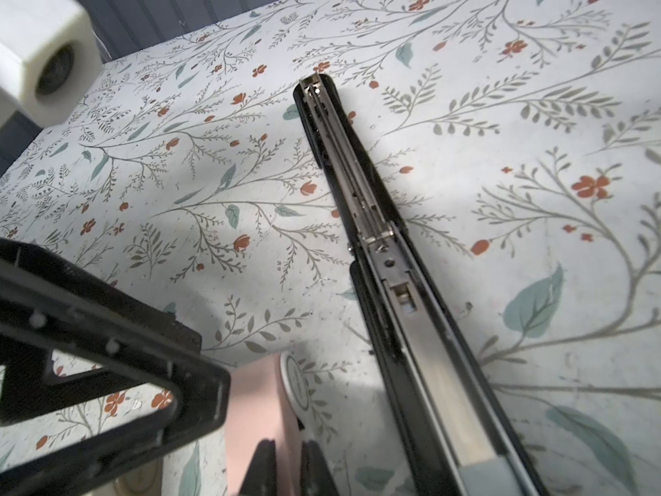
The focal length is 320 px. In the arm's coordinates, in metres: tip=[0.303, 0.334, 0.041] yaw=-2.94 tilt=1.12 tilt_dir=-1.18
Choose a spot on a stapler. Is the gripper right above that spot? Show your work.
Stapler: at (405, 316)
Spot straight below the gripper: (292, 461)
Gap right in the picture: about 0.042 m
Gap up in the picture: about 0.040 m
Picture right, in the arm's axes = (cos(yaw), sin(yaw)) = (cos(-2.94), sin(-2.94)) = (-0.980, -0.200)
Picture up, in the arm's axes = (-sin(yaw), cos(yaw)) = (0.200, -0.980)
Move = gap right * picture right + gap up * picture up = 0.042 * (-0.980, -0.200) + 0.040 * (0.200, -0.980) = (-0.033, -0.048) m
New position = tip + move = (0.303, 0.334) + (-0.033, -0.048) = (0.270, 0.286) m
Distance to move = sqrt((-0.033)^2 + (-0.048)^2) = 0.058 m
Lined up (within 0.02 m)? 0.058 >= 0.02, so no
